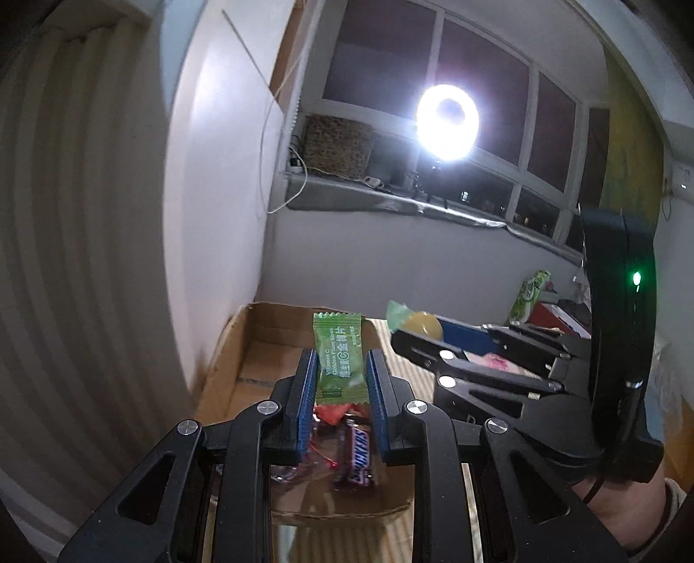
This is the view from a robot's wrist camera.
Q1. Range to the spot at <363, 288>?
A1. ~0.925 m

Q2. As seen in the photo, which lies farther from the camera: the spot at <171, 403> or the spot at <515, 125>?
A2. The spot at <515, 125>

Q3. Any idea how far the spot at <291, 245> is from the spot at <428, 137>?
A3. ~0.600 m

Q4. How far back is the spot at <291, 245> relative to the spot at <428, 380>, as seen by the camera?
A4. ~0.471 m

